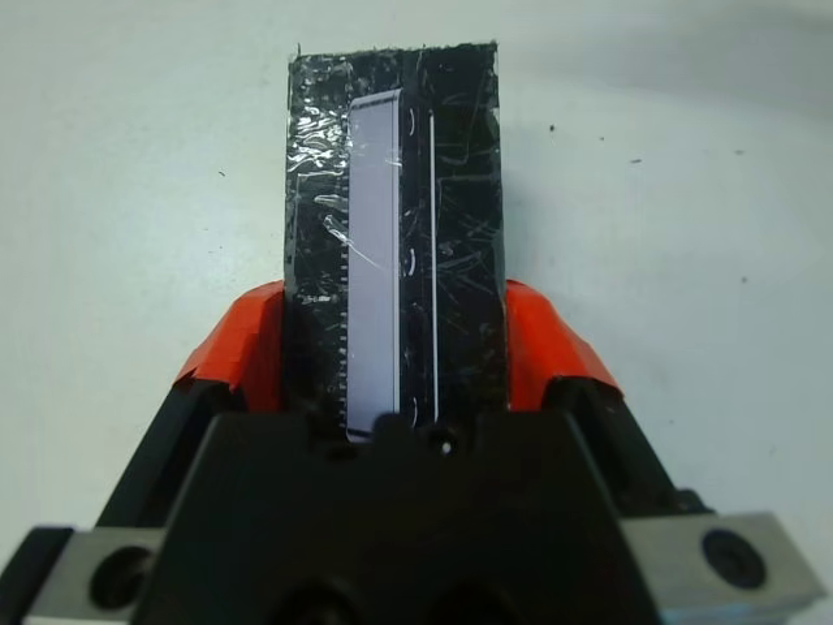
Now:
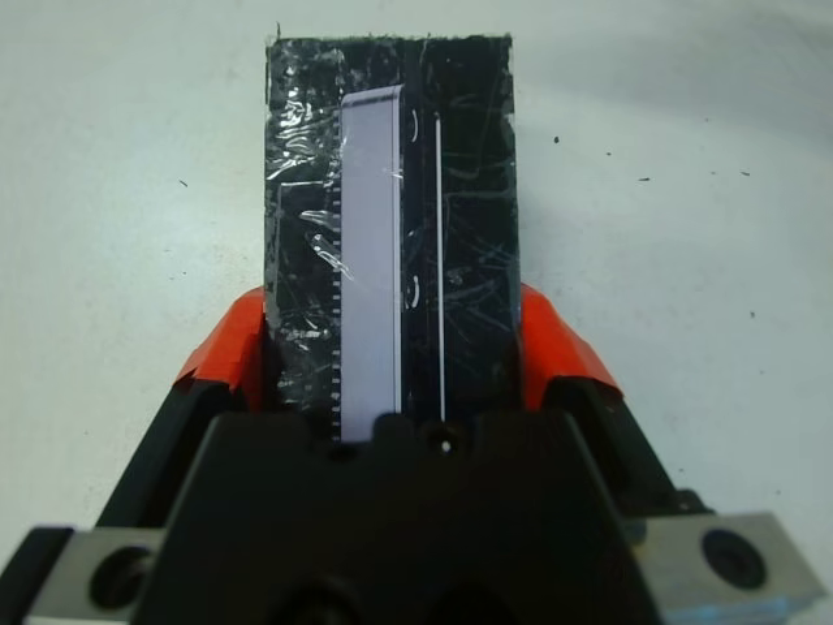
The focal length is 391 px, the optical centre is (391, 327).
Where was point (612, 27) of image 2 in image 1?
[609, 26]
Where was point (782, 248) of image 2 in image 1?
[776, 221]
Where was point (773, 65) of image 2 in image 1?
[770, 53]
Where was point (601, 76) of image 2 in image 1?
[597, 69]
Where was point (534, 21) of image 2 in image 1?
[534, 24]
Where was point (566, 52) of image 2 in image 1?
[564, 50]
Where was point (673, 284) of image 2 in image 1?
[663, 255]
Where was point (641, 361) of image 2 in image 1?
[629, 325]
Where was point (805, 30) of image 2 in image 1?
[804, 20]
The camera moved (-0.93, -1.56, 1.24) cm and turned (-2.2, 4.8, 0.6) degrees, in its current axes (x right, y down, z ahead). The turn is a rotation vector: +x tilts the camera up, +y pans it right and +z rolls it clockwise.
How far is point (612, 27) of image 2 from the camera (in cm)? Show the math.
Match in image 1: (609, 26)
Lens distortion: small
Corrected for the turn = (609, 26) rotated by (2.2, -4.8, -0.6) degrees = (571, 13)
Disparity in x = 571 - 612 = -41 px
Pixels from centre = 571 - 391 = 180 px
Depth = (focal length * move right - pixels from centre * move ahead) / disparity = (391 * (-0.93) - 180 * 1.24) / (-41) = (-363.63 - 223.2) / (-41) = -586.83 / (-41) = 14.3 cm
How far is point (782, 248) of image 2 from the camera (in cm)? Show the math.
Match in image 1: (776, 221)
Lens distortion: too large to triangulate
Depth ≈ 12.0 cm
